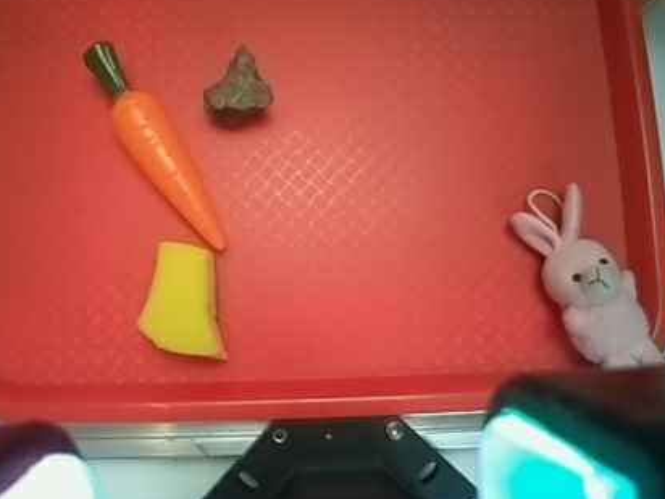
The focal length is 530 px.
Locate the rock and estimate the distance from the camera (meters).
(239,88), 0.272 m
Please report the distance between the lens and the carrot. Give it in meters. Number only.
0.274
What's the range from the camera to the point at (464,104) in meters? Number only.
0.314
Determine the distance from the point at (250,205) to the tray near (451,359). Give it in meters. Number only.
0.139
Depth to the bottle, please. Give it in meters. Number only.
Not visible
